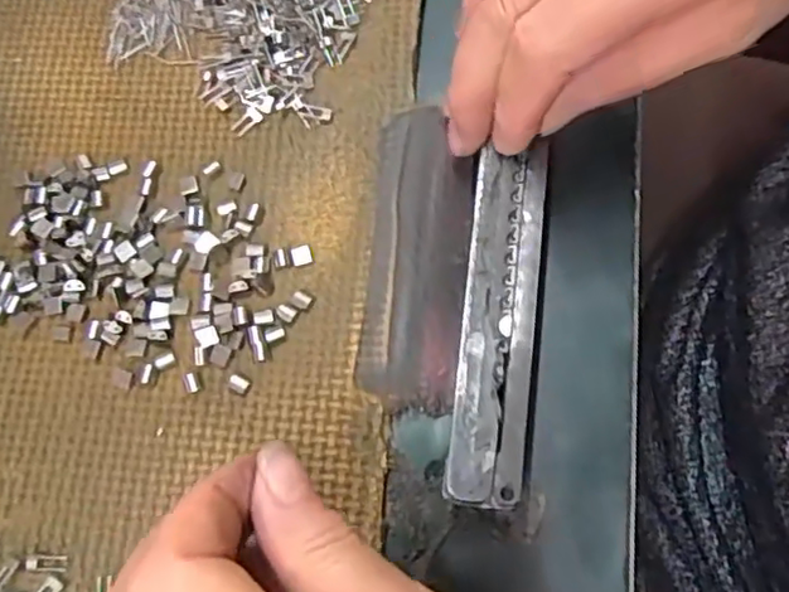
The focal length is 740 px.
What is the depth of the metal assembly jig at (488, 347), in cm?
22.3
